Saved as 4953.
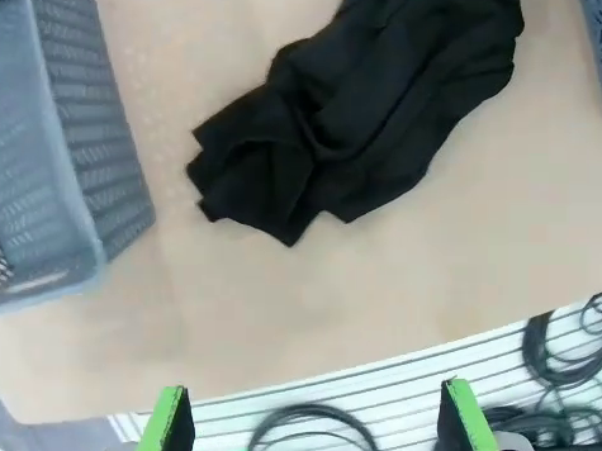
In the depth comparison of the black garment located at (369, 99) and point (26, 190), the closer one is the black garment located at (369, 99).
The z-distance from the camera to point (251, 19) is 37.1 centimetres.
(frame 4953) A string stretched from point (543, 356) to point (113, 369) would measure 56.5 centimetres.
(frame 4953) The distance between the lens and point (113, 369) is 47.0 centimetres.
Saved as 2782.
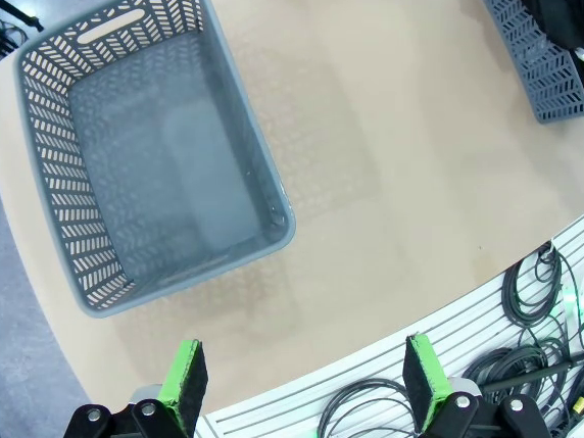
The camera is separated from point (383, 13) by 46.0 centimetres.
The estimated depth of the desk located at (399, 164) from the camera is 46.5 centimetres.
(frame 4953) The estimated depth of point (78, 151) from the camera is 30.1 centimetres.
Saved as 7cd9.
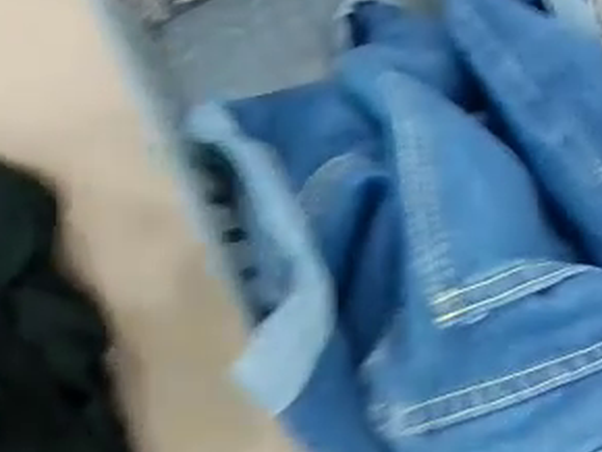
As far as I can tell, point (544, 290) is 26.1 centimetres from the camera.
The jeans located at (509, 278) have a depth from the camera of 25.5 centimetres.
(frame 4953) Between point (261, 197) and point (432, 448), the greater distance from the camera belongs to point (432, 448).
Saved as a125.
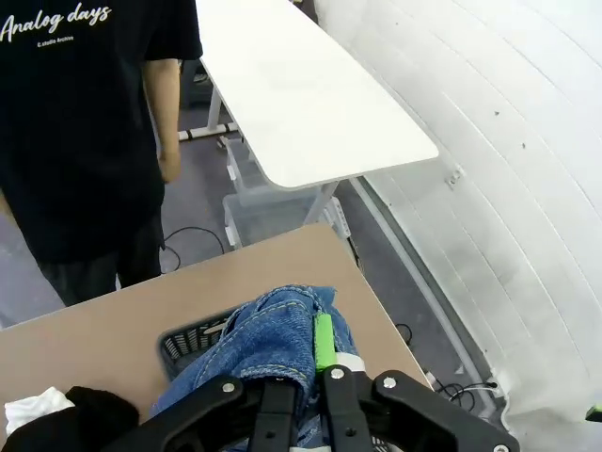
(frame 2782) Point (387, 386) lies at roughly 60.9 centimetres from the camera.
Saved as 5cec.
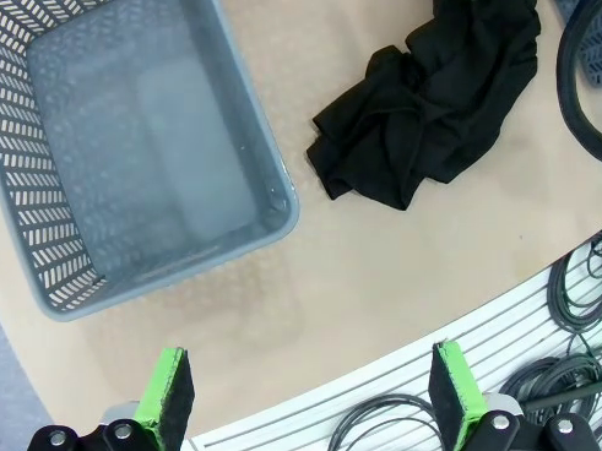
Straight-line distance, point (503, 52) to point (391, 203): 20.5 centimetres.
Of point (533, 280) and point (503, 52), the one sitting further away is point (533, 280).
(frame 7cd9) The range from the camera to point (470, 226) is 26.5 centimetres.
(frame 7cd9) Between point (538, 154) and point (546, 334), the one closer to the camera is point (546, 334).
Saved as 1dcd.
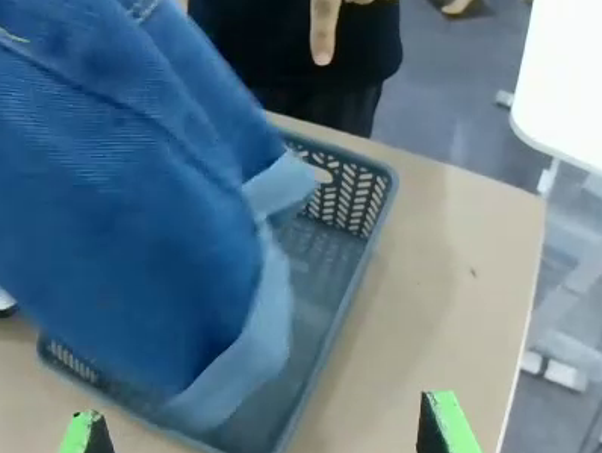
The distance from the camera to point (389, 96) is 199.9 centimetres.
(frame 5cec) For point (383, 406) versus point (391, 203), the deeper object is point (383, 406).
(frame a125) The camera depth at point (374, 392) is 9.7 centimetres.
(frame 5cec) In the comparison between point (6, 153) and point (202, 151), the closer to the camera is point (6, 153).
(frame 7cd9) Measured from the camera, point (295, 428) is 25.2 centimetres away.
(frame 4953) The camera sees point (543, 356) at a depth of 57.1 centimetres.
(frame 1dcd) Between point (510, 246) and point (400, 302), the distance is 15.7 centimetres.
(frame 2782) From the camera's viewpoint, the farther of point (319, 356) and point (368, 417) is point (368, 417).
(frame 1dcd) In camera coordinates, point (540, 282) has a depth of 153.2 centimetres.
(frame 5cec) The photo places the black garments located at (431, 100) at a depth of 40.6 centimetres.
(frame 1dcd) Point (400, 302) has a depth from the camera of 57.7 centimetres.
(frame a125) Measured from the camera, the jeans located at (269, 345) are 11.6 centimetres away.
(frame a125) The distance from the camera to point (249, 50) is 103.6 centimetres.
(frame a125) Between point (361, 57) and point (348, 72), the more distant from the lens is point (361, 57).
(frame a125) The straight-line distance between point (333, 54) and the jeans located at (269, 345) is 128.9 centimetres.
